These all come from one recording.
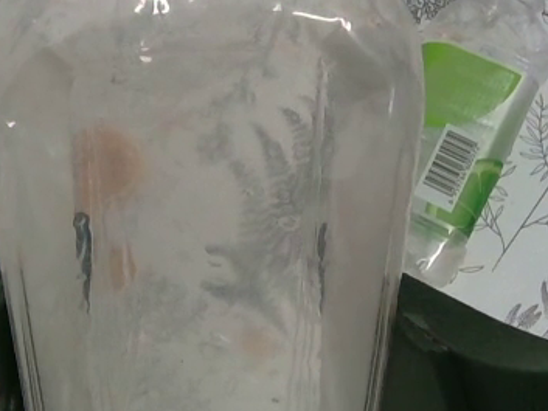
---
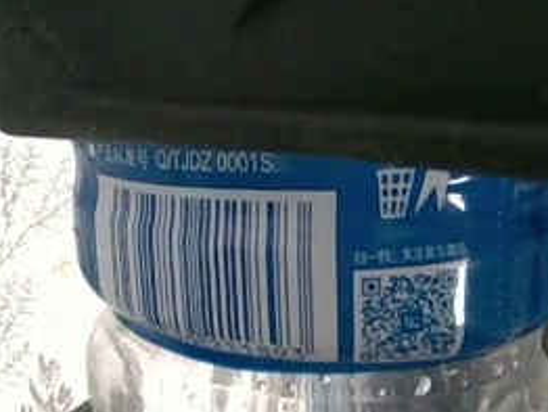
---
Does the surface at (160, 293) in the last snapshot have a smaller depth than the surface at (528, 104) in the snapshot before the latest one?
Yes
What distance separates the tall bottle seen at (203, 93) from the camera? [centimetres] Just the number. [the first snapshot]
7.0
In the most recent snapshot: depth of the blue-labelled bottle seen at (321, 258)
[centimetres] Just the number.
8.2
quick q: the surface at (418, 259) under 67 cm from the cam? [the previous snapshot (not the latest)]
Yes
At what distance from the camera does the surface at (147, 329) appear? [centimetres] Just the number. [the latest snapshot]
9.4
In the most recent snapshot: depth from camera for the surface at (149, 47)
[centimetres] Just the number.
7.1
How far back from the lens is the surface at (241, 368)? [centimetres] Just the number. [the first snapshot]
8.4
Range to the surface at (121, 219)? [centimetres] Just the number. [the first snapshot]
7.4
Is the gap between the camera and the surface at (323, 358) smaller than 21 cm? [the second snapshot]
Yes
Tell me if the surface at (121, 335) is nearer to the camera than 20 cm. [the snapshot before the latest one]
Yes
